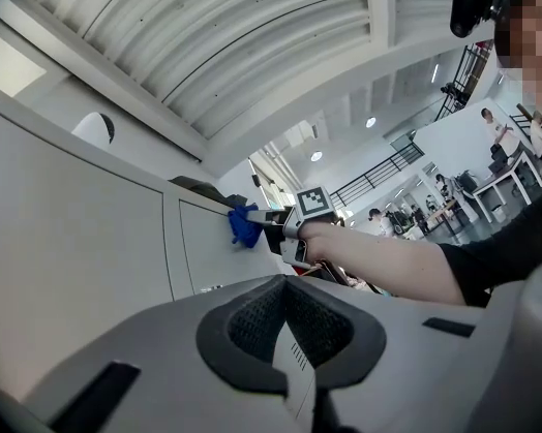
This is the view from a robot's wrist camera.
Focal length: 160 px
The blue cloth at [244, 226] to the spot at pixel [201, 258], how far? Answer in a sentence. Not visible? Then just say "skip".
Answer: The distance from the blue cloth at [244, 226] to the spot at pixel [201, 258] is 134mm.
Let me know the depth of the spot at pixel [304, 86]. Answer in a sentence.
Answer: The camera depth at the spot at pixel [304, 86] is 926mm.
